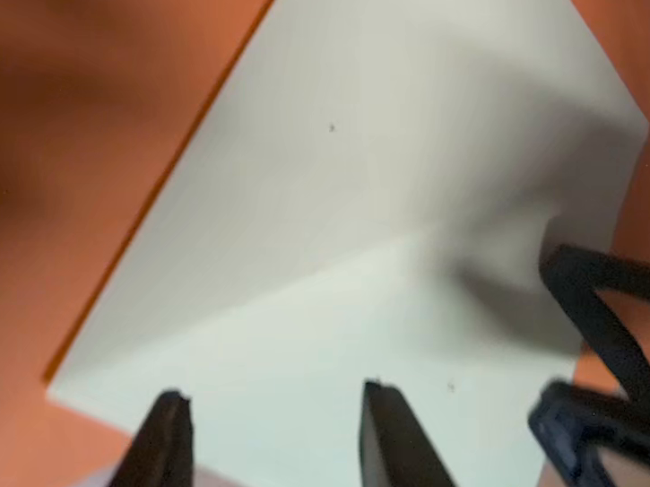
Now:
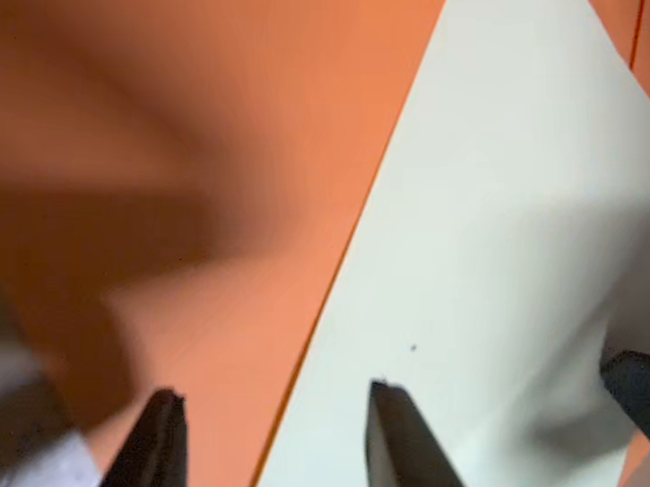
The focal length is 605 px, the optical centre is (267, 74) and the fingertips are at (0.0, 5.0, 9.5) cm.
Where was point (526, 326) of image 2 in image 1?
[451, 162]
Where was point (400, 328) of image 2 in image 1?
[318, 103]
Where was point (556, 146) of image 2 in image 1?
out of view
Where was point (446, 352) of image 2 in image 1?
[365, 143]
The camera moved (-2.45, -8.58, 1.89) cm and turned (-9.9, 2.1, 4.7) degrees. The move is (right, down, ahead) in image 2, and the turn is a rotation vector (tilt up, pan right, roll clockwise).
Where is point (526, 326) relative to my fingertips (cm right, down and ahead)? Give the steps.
In image 1: (451, 162)
Lens distortion: small
With the camera's turn undone = (451, 162) rotated by (9.9, -2.1, -4.7) degrees = (428, 42)
Shift in y = 42 − 326 = -284 px
Pixels from centre = 42 − 74 = -32 px
Depth = (focal length × move down − pixels from centre × move ahead) ÷ shift = (605 × (-8.58) − (-32) × 1.89) ÷ (-284) = (-5190.9 − (-60.48)) ÷ (-284) = -5130.42 ÷ (-284) = 18.1 cm
Right of the camera ≈ 7.7 cm
Down from the camera ≈ 7.0 cm
From the fingertips = (right, down, depth) − fingertips = (7.7, 7.0, 18.1) − (0.0, 5.0, 9.5) = (7.7, 2.0, 8.6) cm
Would the fingertips close on that exact spot? no
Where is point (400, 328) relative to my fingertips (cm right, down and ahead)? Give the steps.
In image 1: (318, 103)
Lens distortion: small
With the camera's turn undone = (318, 103) rotated by (9.9, -2.1, -4.7) degrees = (294, -5)
Shift in y = -5 − 328 = -333 px
Pixels from centre = -5 − 74 = -79 px
Depth = (focal length × move down − pixels from centre × move ahead) ÷ shift = (605 × (-8.58) − (-79) × 1.89) ÷ (-333) = (-5190.9 − (-149.31)) ÷ (-333) = -5041.59 ÷ (-333) = 15.1 cm
Right of the camera ≈ 3.3 cm
Down from the camera ≈ 5.9 cm
From the fingertips = (right, down, depth) − fingertips = (3.3, 5.9, 15.1) − (0.0, 5.0, 9.5) = (3.3, 0.9, 5.6) cm
Would the fingertips close on that exact spot? no
